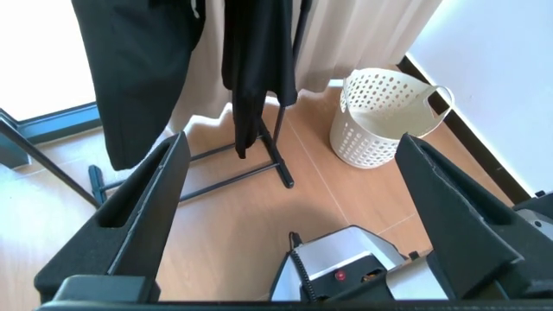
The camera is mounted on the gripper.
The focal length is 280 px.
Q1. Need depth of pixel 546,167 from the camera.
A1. 120 cm.

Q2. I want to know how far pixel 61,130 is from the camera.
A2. 123 cm.

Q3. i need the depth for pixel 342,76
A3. 159 cm.

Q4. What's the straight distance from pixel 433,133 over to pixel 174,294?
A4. 147 cm.

